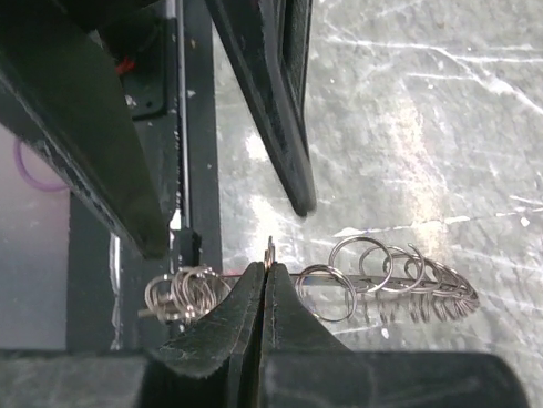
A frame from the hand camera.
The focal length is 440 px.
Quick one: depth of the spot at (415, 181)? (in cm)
37.1
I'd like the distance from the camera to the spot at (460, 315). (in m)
0.332
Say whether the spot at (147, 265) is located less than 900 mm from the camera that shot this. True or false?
true
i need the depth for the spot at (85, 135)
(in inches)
4.3
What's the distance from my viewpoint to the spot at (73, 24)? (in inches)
4.8
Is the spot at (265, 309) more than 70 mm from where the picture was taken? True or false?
true
